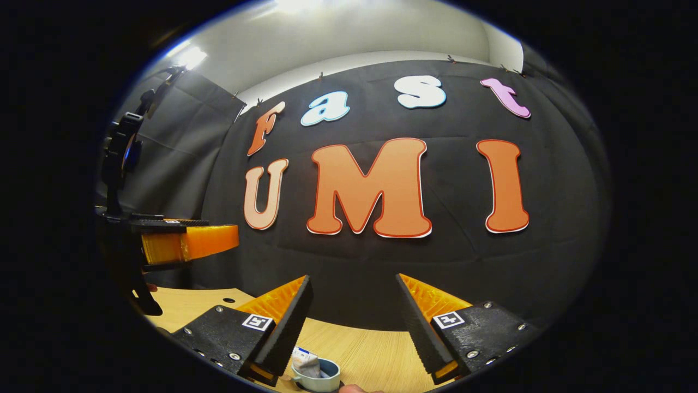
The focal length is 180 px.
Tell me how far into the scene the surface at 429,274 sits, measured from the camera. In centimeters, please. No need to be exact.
36 centimeters
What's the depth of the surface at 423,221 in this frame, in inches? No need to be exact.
15 inches
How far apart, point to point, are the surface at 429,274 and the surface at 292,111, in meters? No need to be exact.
0.93 meters
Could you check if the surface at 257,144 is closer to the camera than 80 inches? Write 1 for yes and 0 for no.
1
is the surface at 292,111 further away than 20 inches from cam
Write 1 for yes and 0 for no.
1
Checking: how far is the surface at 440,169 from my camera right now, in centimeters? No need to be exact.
39 centimeters
